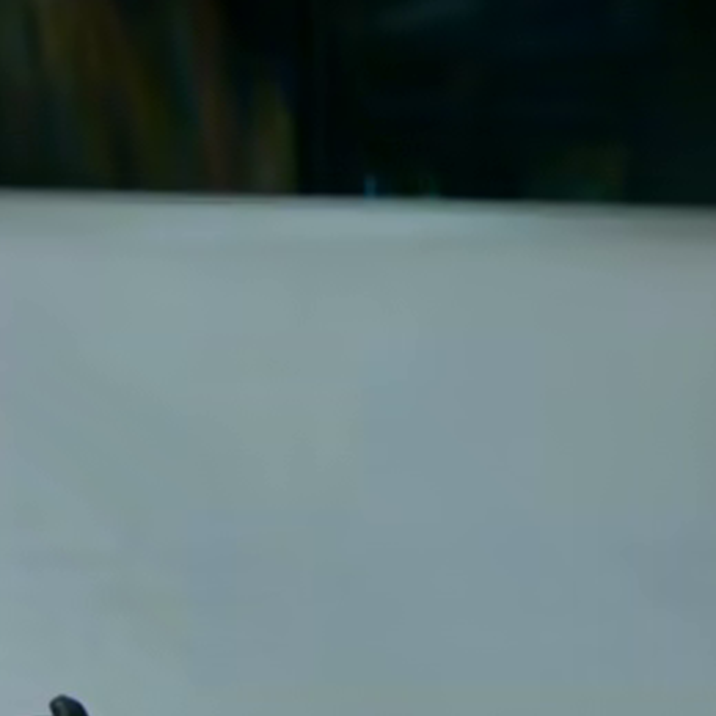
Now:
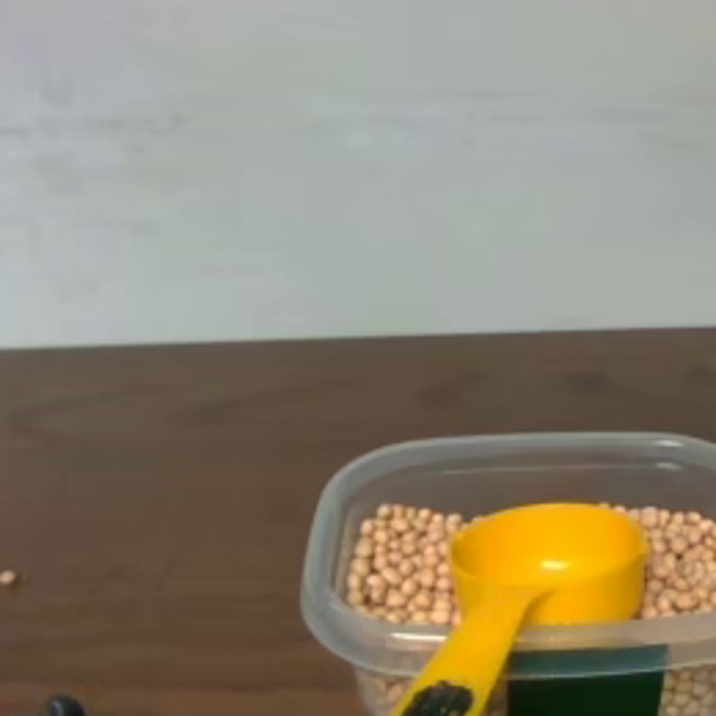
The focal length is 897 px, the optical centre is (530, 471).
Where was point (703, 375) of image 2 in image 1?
out of view
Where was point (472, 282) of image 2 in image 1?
[485, 701]
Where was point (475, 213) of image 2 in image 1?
[491, 639]
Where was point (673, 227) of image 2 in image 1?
[674, 654]
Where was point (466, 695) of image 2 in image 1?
out of view
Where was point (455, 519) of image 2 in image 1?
out of view
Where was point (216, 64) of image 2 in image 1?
[272, 511]
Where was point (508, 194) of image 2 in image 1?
[522, 623]
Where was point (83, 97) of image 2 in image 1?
[152, 534]
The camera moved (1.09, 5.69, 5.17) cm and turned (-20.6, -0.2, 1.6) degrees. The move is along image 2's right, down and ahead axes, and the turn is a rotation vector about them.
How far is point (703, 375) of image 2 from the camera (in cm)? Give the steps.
In image 1: out of view, so can't triangulate
Estimated depth ~ 55.6 cm
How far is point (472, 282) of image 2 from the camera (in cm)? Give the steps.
In image 1: (485, 701)
Lens distortion: small
Without the rotation = (485, 701) rotated by (20.6, 0.2, -1.6) degrees = (491, 374)
Shift in y = 374 - 282 = 92 px
Pixels from centre = 374 - 471 = -97 px
Depth = (focal length * move down - pixels from centre * move ahead) / shift = (897 * 5.69 - (-97) * 5.17) / 92 = (5103.93 - (-501.49)) / 92 = 5605.42 / 92 = 60.9 cm
